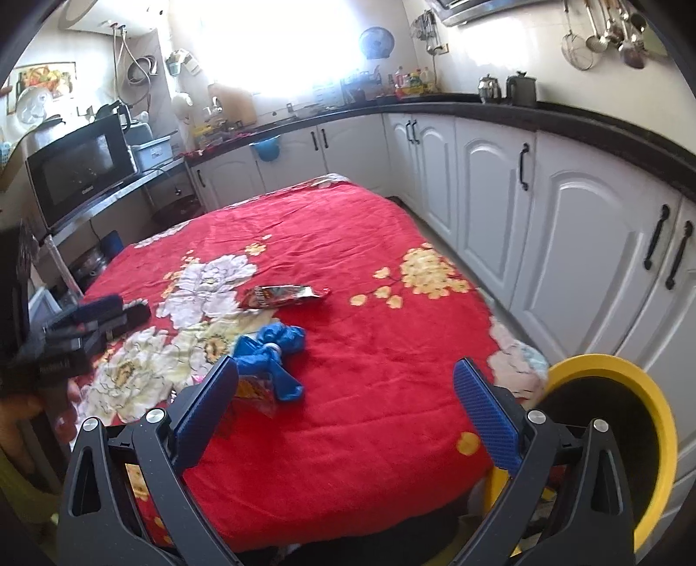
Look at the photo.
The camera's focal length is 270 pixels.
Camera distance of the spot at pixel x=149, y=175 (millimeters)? About 935mm from the camera.
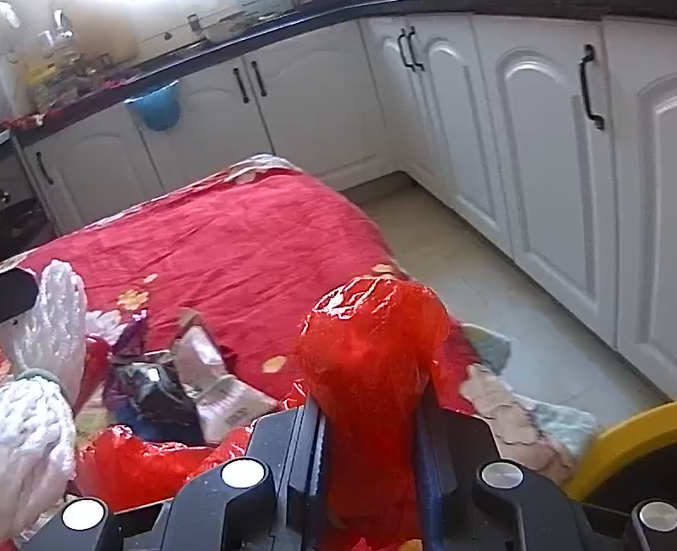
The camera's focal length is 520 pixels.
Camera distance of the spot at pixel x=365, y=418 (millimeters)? About 97mm from the camera.
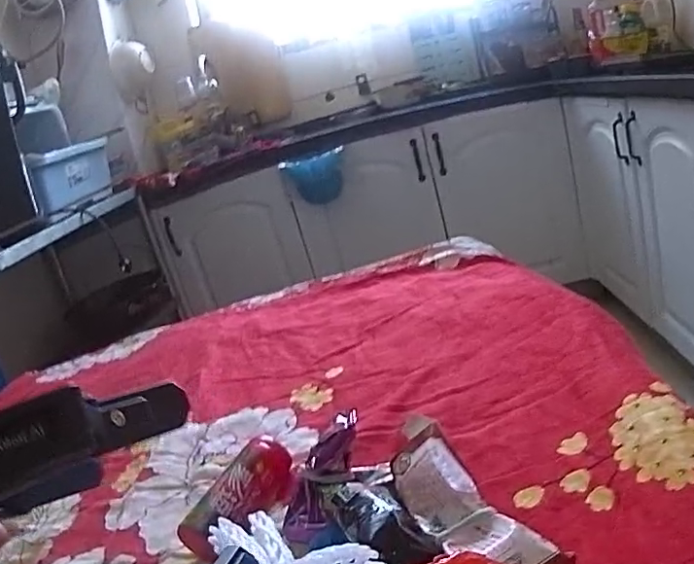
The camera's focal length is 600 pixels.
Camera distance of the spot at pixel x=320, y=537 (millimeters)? About 289mm from the camera.
